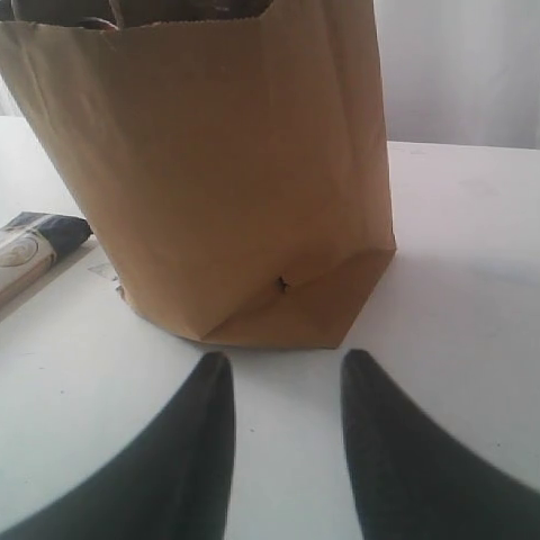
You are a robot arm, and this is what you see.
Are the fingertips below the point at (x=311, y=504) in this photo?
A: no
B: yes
A: no
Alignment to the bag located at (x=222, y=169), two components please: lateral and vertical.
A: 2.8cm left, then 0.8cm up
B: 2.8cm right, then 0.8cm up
A: 2.8cm left, then 0.8cm up
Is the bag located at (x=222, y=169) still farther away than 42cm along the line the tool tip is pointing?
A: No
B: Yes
A: No
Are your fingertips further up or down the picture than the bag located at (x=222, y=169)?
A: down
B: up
A: down
